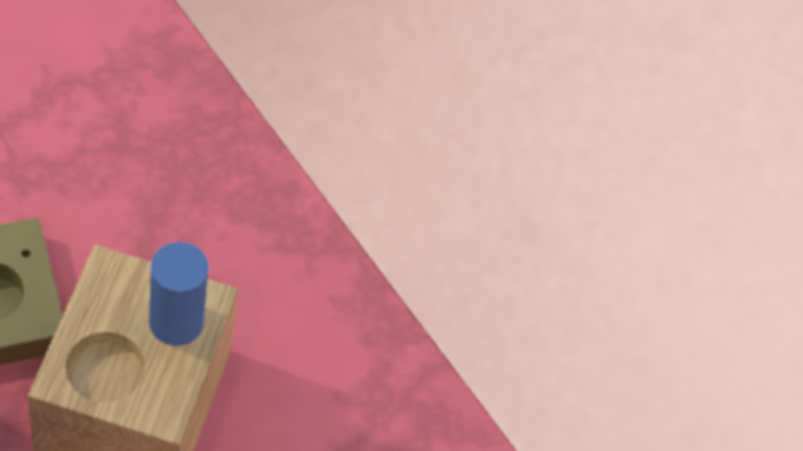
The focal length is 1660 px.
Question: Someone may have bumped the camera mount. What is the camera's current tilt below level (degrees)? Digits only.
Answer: 56

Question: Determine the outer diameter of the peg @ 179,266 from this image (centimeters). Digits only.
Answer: 2.7

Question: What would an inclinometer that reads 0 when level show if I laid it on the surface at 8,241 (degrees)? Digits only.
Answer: 0

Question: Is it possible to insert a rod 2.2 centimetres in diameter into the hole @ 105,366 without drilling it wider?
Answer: Yes.

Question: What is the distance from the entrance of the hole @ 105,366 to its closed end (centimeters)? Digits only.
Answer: 1.1

